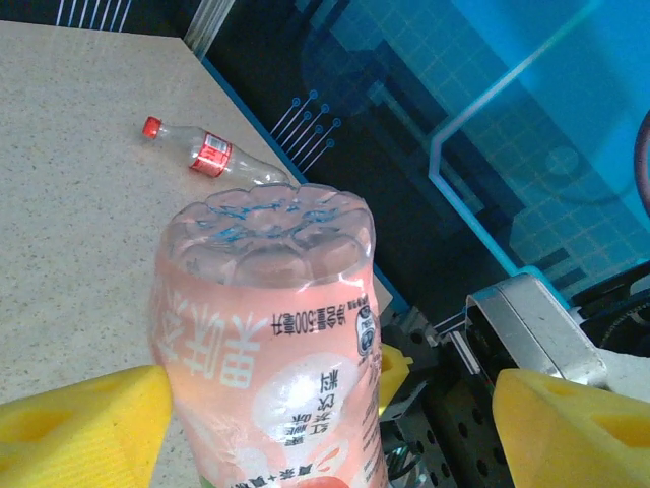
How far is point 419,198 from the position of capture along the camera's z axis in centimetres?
74.3

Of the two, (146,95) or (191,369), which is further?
(146,95)

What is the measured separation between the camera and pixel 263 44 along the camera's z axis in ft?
2.59

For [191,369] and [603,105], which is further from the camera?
[603,105]

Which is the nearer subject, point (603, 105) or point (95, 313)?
point (95, 313)

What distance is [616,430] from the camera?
6.9cm

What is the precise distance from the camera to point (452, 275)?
0.76m

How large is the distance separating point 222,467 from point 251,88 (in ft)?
2.78

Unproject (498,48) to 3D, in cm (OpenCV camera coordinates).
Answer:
(26.5, -29.8, 60.0)

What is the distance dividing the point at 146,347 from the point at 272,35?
0.63 m

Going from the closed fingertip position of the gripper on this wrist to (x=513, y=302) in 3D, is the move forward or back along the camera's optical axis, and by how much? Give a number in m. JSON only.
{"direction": "forward", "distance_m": 0.036}

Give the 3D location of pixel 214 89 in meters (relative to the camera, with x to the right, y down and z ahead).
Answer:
(-0.224, -0.312, 0.802)

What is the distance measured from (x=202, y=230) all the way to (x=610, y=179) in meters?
0.68

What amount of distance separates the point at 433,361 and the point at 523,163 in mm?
555

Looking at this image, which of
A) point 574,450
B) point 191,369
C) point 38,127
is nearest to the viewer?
point 574,450

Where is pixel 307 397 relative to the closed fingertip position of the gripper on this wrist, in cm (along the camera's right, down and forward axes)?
(-0.5, 0.0, -0.5)

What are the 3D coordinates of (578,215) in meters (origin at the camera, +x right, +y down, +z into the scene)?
(0.405, -0.045, 0.626)

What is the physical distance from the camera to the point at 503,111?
0.63 m

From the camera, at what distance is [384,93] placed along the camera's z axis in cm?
70.7

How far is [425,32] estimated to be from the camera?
640 millimetres

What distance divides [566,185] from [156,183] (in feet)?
2.07

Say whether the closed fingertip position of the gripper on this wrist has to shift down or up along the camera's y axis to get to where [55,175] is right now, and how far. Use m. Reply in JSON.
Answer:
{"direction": "up", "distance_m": 0.118}

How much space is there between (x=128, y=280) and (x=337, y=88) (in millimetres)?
507

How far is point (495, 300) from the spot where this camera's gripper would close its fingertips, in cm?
7.0

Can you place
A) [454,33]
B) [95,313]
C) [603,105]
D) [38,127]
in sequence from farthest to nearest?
1. [454,33]
2. [603,105]
3. [38,127]
4. [95,313]

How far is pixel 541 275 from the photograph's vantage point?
686 millimetres

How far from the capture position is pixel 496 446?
0.510 ft
